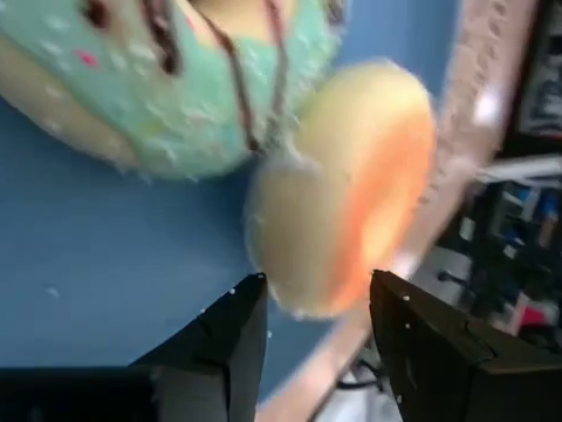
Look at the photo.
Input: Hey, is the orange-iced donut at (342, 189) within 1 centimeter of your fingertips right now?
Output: No.
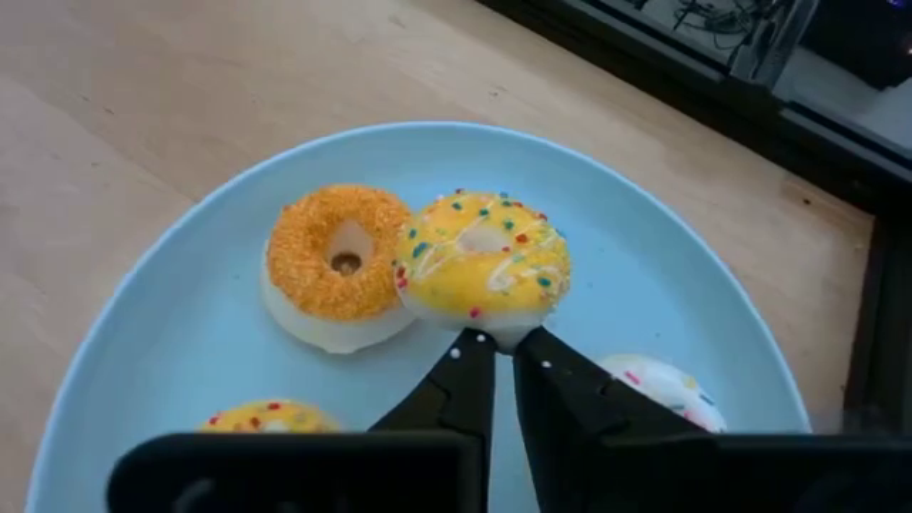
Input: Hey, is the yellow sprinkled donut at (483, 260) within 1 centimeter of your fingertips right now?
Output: No.
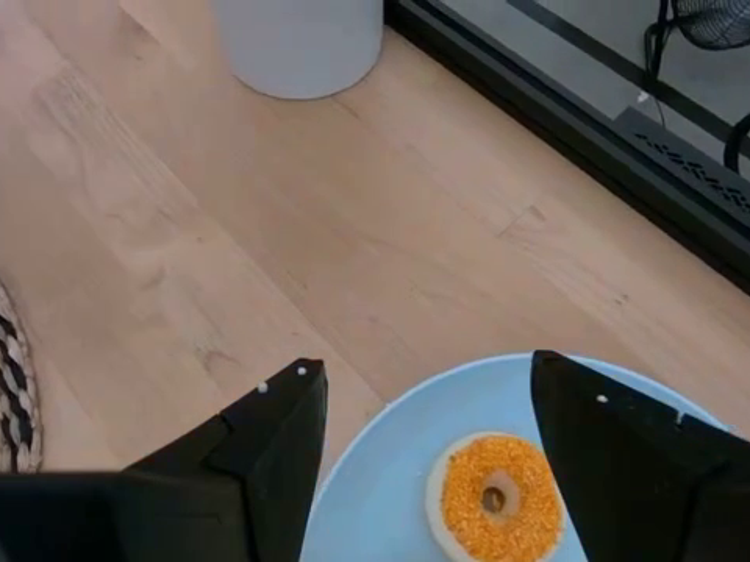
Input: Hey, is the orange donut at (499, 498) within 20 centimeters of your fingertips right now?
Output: Yes.
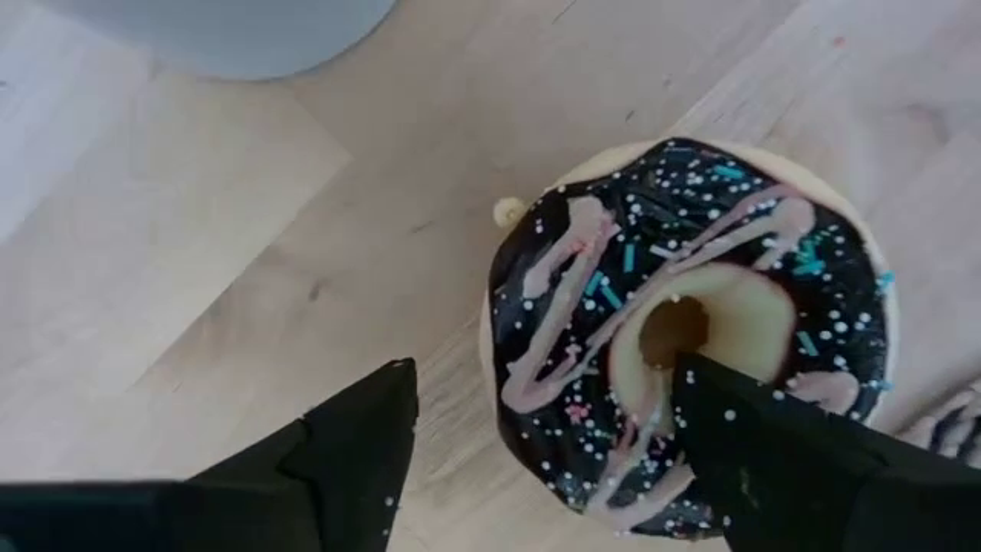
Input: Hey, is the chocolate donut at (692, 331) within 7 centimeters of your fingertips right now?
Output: Yes.
